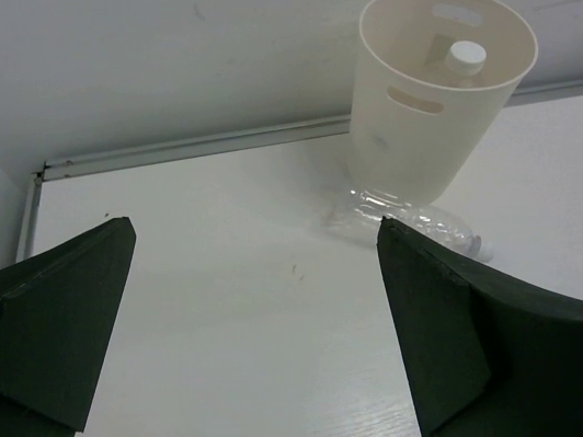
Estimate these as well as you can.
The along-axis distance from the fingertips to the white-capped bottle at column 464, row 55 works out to 31.4 cm.
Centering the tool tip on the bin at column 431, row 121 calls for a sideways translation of 18.0 cm right.
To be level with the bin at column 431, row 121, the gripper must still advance 25.3 cm.
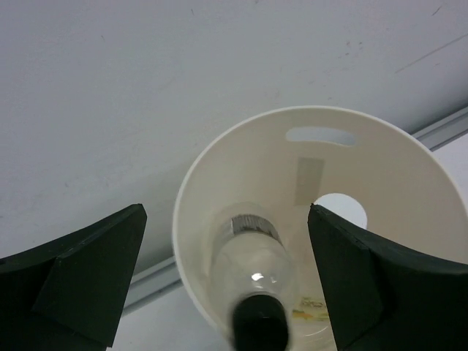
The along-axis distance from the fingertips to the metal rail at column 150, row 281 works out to 7.3 cm.
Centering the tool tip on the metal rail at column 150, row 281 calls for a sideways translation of 12.3 cm left.
